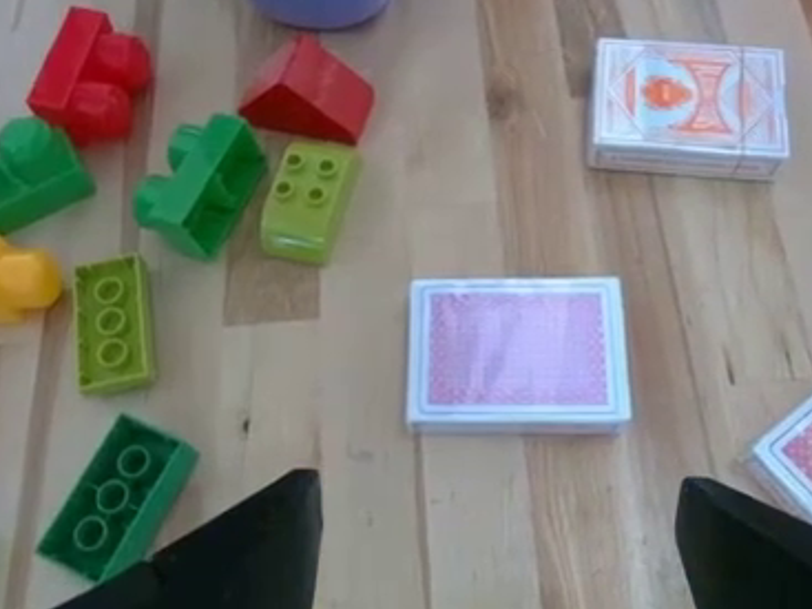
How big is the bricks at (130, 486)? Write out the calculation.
Physical span: about 6.4 cm
Endpoints: (77, 572), (165, 431)
Span in the image = sqrt((165 - 77)^2 + (572 - 431)^2) = 166 px
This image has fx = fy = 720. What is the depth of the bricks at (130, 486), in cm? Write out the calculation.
Distance from the camera = focal length * physical span / span in the image = 720 * 6.4 / 166 = 27.8 cm
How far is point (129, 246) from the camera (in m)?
0.354
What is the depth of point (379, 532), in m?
0.299
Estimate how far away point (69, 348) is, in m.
0.335
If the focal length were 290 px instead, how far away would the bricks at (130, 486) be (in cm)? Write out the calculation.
Distance from the camera = focal length * physical span / span in the image = 290 * 6.4 / 166 = 11.2 cm
